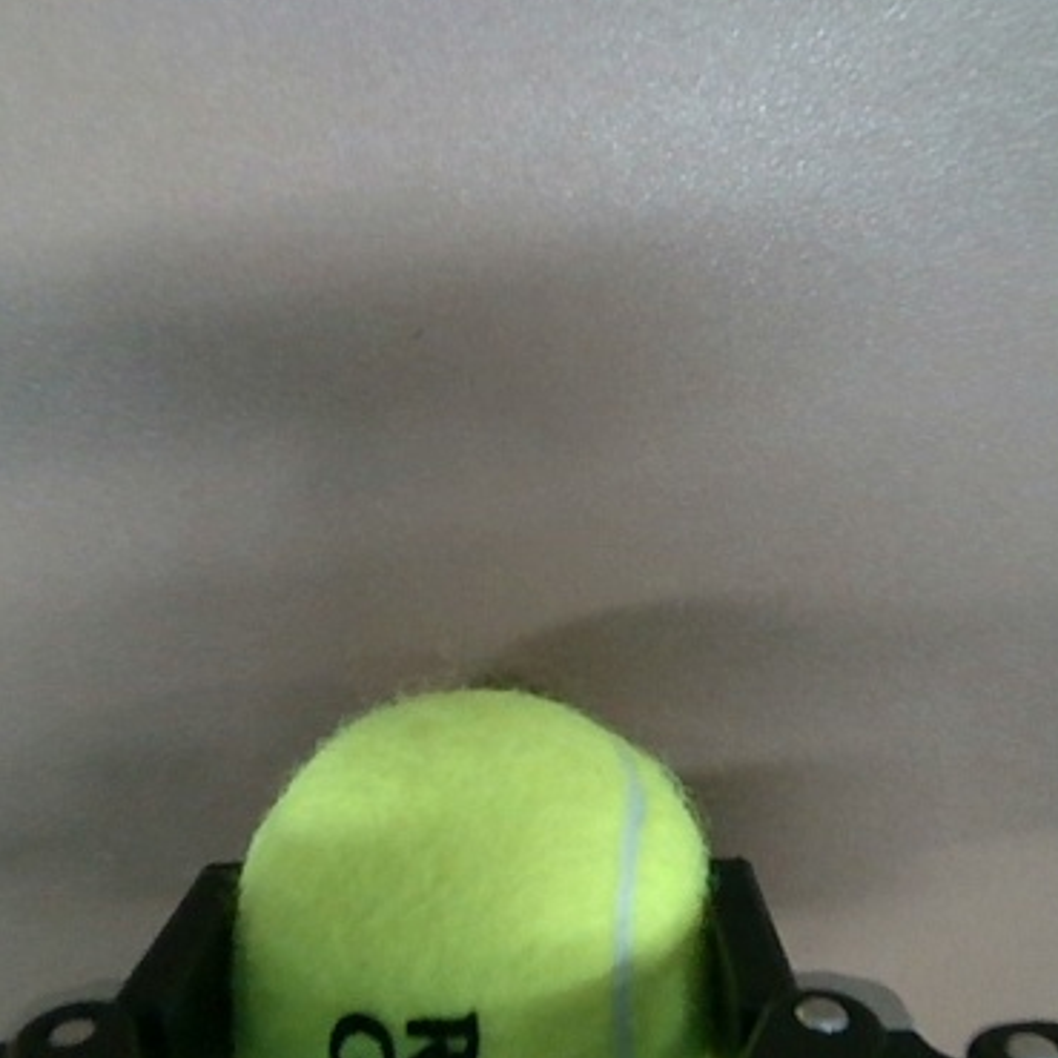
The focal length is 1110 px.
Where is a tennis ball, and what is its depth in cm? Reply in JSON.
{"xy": [477, 878], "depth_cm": 12.5}
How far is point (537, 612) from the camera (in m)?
0.173
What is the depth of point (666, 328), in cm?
16.2
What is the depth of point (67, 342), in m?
0.165
